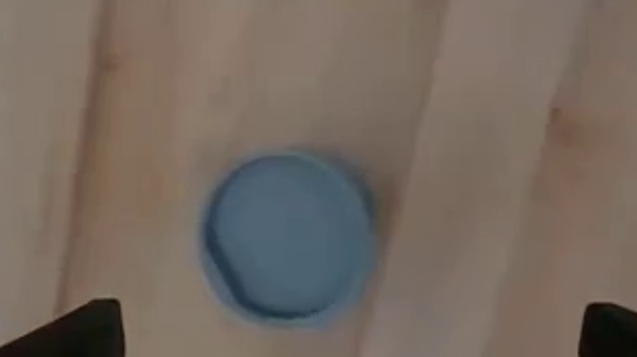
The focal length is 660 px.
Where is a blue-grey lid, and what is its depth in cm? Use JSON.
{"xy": [288, 243], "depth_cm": 25.2}
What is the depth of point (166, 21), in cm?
27.2
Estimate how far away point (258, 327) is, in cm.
28.8
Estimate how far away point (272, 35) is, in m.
0.266
